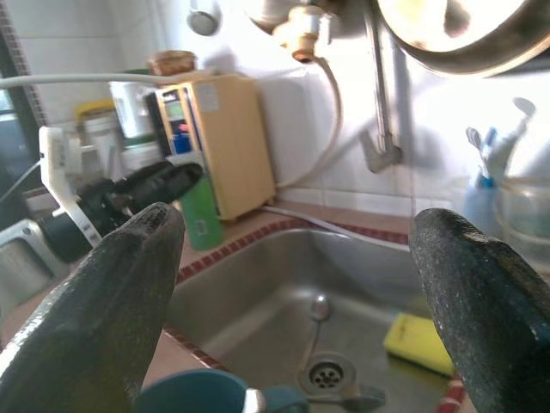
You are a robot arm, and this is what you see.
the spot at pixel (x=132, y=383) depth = 7.0 centimetres
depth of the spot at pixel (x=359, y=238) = 56.6 centimetres
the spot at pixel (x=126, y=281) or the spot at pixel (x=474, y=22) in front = the spot at pixel (x=126, y=281)
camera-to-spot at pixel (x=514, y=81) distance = 43.0 centimetres
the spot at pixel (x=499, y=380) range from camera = 6.4 centimetres
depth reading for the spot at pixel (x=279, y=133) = 74.7 centimetres
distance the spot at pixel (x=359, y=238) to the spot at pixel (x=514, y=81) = 30.0 centimetres
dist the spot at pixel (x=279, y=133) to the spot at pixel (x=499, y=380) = 70.8 centimetres
